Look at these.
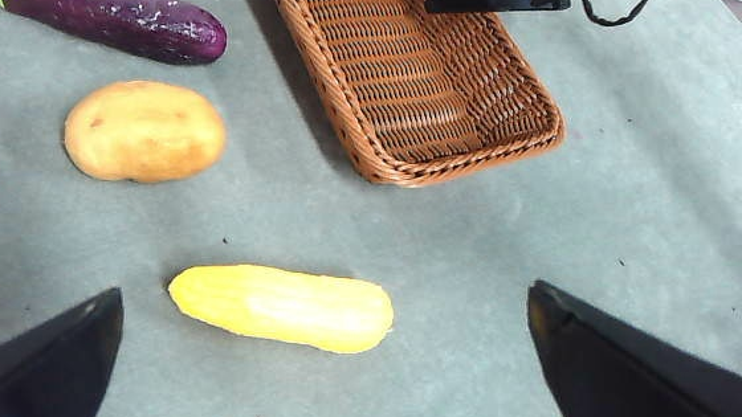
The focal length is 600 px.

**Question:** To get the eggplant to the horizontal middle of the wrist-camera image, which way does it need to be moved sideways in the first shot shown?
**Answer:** right

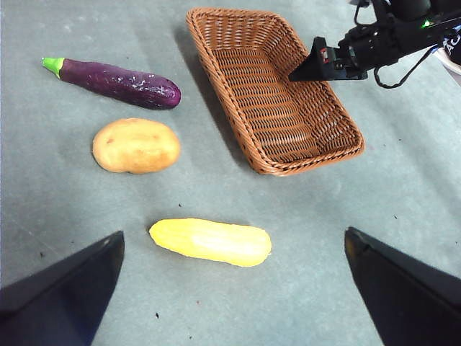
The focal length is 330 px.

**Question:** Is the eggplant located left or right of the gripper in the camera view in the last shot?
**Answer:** left

